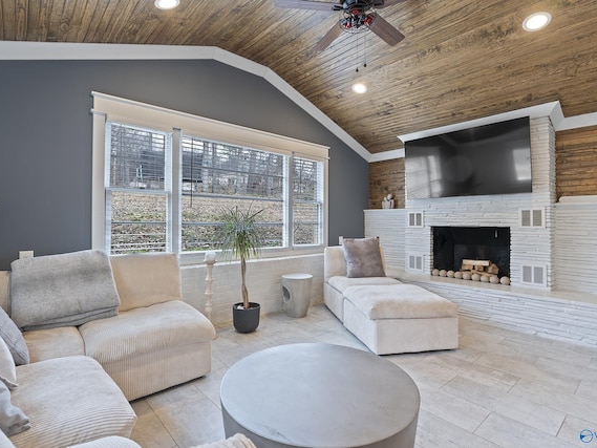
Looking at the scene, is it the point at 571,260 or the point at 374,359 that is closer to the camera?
the point at 374,359

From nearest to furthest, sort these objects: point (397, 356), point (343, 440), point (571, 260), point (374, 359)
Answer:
point (343, 440)
point (374, 359)
point (397, 356)
point (571, 260)

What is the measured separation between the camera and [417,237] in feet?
16.5

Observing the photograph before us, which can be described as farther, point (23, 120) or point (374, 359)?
point (23, 120)

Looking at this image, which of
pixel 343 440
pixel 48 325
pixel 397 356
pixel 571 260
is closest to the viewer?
pixel 343 440

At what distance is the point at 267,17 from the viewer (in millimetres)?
3193

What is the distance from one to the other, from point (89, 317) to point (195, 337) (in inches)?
32.6

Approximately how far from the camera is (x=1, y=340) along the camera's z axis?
1.50 meters

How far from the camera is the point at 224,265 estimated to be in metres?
3.77

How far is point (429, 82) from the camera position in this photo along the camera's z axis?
12.7 ft

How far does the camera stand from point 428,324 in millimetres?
3006

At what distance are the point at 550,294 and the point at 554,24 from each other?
276 centimetres

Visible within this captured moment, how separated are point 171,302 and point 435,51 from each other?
3718mm

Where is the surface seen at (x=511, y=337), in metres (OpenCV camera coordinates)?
(2.28, 1.21, 3.42)

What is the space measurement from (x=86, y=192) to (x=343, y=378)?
280 centimetres

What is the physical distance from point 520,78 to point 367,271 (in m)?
2.75

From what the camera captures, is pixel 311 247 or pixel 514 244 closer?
pixel 514 244

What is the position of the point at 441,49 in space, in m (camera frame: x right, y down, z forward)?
(1.53, -1.86, 3.41)

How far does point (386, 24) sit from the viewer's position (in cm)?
246

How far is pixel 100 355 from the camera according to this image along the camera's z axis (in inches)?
78.4

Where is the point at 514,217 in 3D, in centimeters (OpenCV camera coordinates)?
(277, -8, 409)

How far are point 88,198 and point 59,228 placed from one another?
0.35 m

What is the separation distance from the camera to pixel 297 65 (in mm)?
4086
